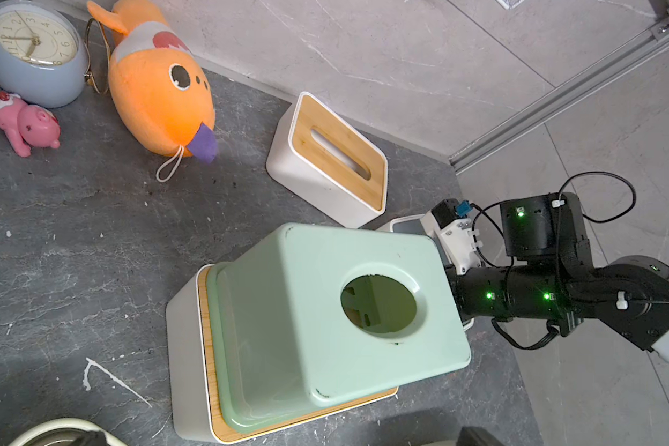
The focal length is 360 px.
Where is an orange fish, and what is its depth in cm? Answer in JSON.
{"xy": [158, 79], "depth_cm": 34.0}
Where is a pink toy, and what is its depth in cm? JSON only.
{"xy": [29, 125], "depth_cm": 32.6}
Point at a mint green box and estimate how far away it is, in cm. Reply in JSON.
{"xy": [319, 280], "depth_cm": 22.8}
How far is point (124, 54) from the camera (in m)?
0.339
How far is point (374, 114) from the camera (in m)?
0.714
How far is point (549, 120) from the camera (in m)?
0.757
